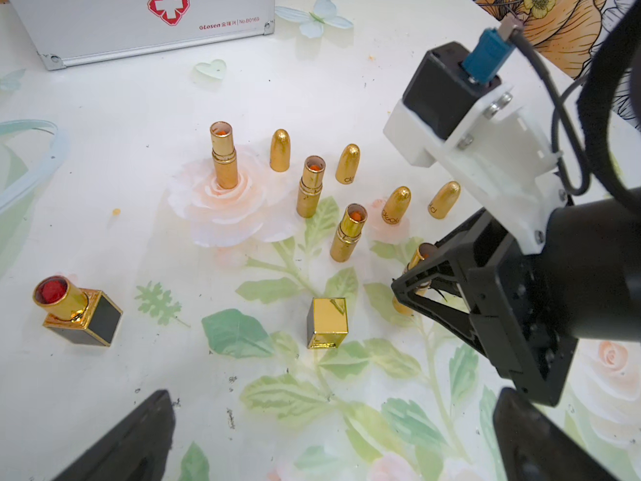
Operator: gripper to the round gold lipstick tube seen at (223, 141): go left or go right? Reply in plain English.
Robot: Left, no doubt.
Operator: From the camera, how far is the round gold lipstick tube seen at (223, 141), in metres? No need to be exact. Reply in plain English.
Robot: About 0.26 m.
Operator: To center the gripper's aim on the round gold lipstick tube seen at (223, 141), which vertical direction in the camera picture? Reply in plain English.
Robot: Up, in the camera frame.
